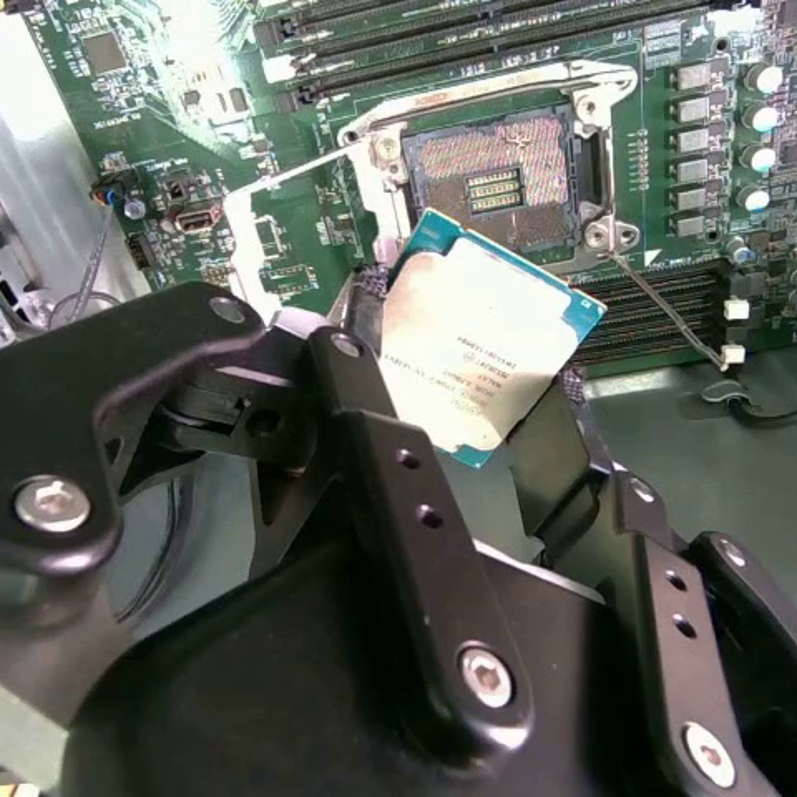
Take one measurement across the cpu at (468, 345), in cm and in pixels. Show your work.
Actual span ≈ 4.1 cm
Edge pixels: (386, 297), (544, 389)
Span in the image = √((544 − 386)² + (389 − 297)²) = 183 px
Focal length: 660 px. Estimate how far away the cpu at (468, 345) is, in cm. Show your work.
Distance from the camera = focal length × actual span / span in the image = 660 × 4.1 / 183 = 14.8 cm
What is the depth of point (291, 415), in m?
0.108
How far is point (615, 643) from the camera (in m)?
0.084
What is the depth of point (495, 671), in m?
0.063
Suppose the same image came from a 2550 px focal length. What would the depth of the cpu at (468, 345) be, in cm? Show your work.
Distance from the camera = focal length × actual span / span in the image = 2550 × 4.1 / 183 = 57.1 cm
